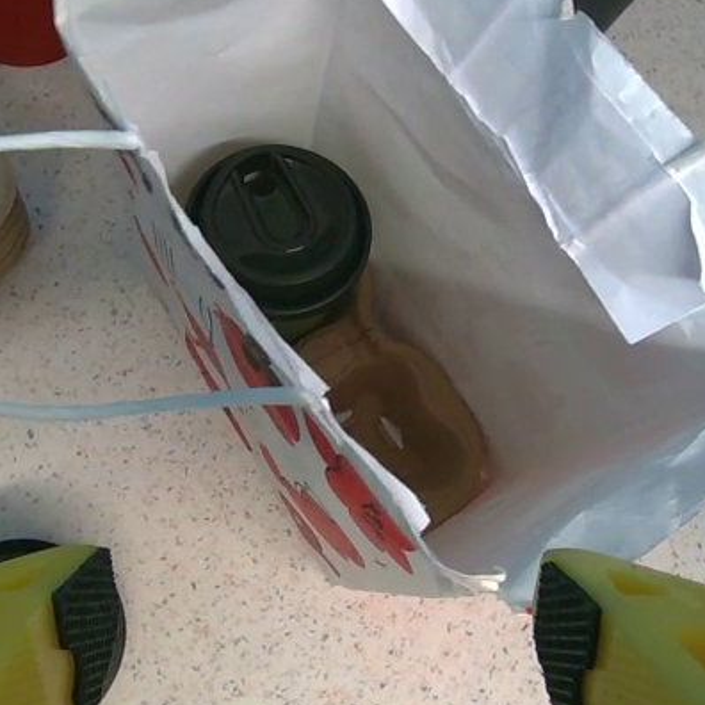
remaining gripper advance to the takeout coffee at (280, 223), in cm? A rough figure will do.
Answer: 24 cm
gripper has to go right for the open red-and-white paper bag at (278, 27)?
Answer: no
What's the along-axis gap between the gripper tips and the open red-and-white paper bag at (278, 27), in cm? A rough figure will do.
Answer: 24 cm
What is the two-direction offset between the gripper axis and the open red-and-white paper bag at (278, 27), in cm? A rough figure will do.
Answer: left by 2 cm, then up by 5 cm
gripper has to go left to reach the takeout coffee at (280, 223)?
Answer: yes
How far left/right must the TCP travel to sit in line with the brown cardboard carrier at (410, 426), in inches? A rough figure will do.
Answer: right by 2 in
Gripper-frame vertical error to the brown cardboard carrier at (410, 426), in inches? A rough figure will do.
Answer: down by 7 in
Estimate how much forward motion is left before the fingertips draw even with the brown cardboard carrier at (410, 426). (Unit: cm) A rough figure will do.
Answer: 28 cm
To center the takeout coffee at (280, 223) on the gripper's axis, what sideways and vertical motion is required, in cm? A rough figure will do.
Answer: left by 2 cm, then down by 3 cm
